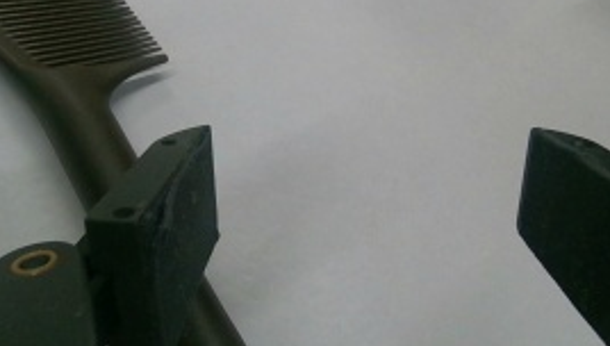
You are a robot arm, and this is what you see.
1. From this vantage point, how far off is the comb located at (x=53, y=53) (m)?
About 0.159 m.
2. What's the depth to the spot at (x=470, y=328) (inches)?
Roughly 6.7 in.
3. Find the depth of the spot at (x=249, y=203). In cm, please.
Estimated at 16.4 cm.
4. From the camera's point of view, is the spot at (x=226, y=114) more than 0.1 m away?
yes
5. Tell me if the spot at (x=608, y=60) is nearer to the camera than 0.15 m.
no
